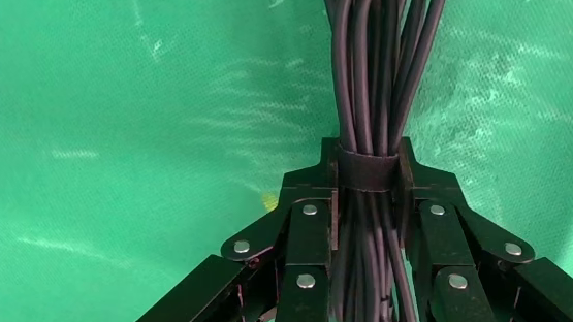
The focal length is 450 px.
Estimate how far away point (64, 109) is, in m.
0.176
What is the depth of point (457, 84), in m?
0.161
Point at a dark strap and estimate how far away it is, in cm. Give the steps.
Location: (367, 172)
Opposite edges: (363, 190), (368, 156)
Size in pixels = sqrt((368 - 363)^2 + (190 - 156)^2) = 34 px
Physical size ≈ 1.1 cm
Distance from the camera = focal length * physical size / size in pixels = 450 * 1.1 / 34 = 14.6 cm
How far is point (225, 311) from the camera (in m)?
0.095
